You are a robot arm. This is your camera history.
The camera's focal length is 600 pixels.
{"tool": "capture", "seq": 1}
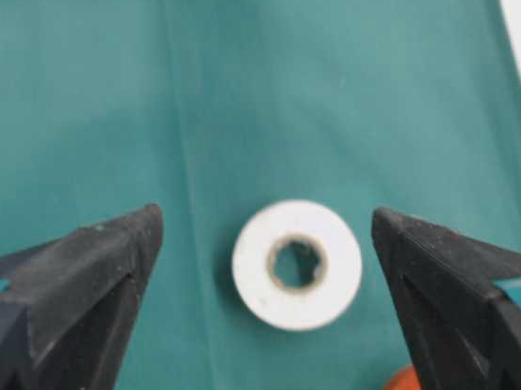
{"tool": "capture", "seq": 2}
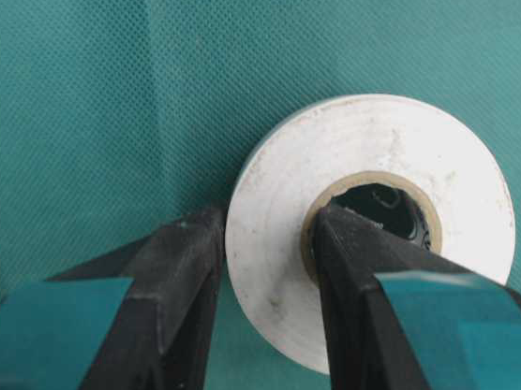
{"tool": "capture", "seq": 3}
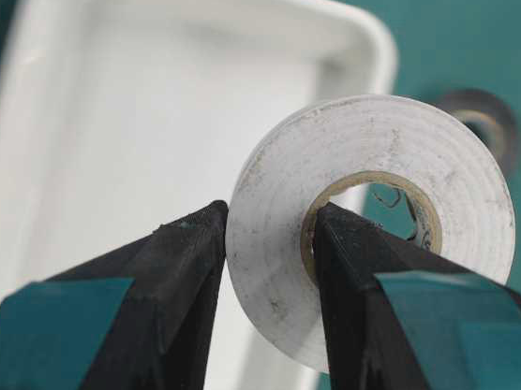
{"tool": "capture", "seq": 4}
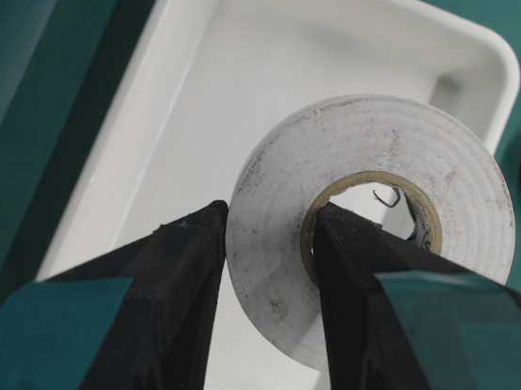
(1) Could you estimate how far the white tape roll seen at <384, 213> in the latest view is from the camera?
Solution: About 40.1 cm.
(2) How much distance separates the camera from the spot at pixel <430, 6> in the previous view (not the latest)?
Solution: That's 41.5 cm.
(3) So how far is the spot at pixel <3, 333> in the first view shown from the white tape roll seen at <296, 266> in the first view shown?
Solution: That's roughly 29.5 cm.
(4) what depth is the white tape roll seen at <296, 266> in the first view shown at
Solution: About 37.5 cm.
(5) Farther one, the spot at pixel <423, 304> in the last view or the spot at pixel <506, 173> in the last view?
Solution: The spot at pixel <506, 173> in the last view, by depth.
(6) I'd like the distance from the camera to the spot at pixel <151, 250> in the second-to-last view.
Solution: Estimated at 11.8 cm.
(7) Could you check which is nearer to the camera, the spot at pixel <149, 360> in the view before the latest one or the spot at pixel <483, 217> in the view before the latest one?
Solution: Pretty sure it's the spot at pixel <149, 360> in the view before the latest one.
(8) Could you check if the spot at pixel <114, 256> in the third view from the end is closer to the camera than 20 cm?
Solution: yes
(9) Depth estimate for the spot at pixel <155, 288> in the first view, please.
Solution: I'd say 37.1 cm.
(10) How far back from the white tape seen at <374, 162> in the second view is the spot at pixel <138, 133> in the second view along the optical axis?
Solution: The spot at pixel <138, 133> in the second view sits 3.3 cm further back.
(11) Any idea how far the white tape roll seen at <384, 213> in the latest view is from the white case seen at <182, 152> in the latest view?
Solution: The distance is about 14.2 cm.
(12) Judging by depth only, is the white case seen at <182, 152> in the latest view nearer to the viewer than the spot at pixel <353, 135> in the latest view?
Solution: no
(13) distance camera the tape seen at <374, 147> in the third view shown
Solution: Roughly 14.3 cm.
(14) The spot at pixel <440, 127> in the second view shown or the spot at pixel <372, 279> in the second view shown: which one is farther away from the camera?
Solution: The spot at pixel <440, 127> in the second view shown sits farther back.
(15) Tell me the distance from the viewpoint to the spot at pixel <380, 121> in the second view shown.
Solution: The camera is 13.9 cm from the spot at pixel <380, 121> in the second view shown.
